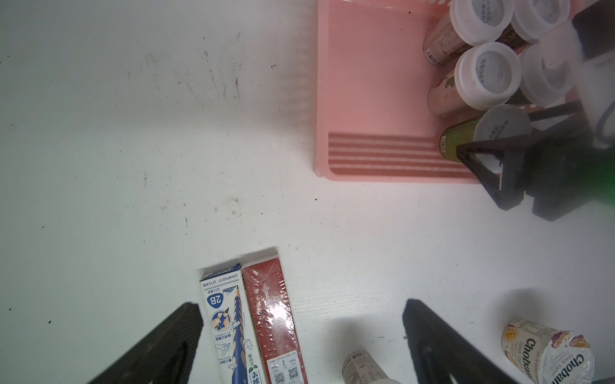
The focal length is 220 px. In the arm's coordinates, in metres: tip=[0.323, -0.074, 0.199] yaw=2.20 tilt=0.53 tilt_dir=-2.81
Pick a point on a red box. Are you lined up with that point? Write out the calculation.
Red box: pixel (274, 314)
Going straight down, the gripper lands at: (279, 236)
Offset right in the image ≈ -0.007 m
Offset up in the image ≈ -0.086 m
Image right, in the arm's axes = (cos(yaw), sin(yaw)) = (cos(2.20), sin(2.20)) = (-0.589, 0.808)
Image up, in the arm's axes = (-sin(yaw), cos(yaw)) = (-0.808, -0.589)
Move = offset right × image right + offset up × image up = -0.007 × (-0.589, 0.808) + (-0.086) × (-0.808, -0.589) = (0.074, 0.045) m
Goal = tip + move = (0.323, -0.074) + (0.074, 0.045) = (0.397, -0.029) m
Distance to move = √(0.074² + 0.045²) = 0.087 m
Lined up (within 0.02 m)? 0.087 ≥ 0.02, so no
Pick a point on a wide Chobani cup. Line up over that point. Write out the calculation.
Wide Chobani cup: pixel (549, 356)
Going straight down, the gripper lands at: (279, 236)
Offset right in the image ≈ 0.348 m
Offset up in the image ≈ -0.148 m
Image right, in the arm's axes = (cos(yaw), sin(yaw)) = (cos(2.20), sin(2.20)) = (-0.589, 0.808)
Image up, in the arm's axes = (-sin(yaw), cos(yaw)) = (-0.808, -0.589)
Move = offset right × image right + offset up × image up = 0.348 × (-0.589, 0.808) + (-0.148) × (-0.808, -0.589) = (-0.085, 0.368) m
Goal = tip + move = (0.323, -0.074) + (-0.085, 0.368) = (0.238, 0.294) m
Distance to move = √((-0.085)² + 0.368²) = 0.378 m
Lined up to begin with (within 0.02 m)? 0.378 ≥ 0.02, so no
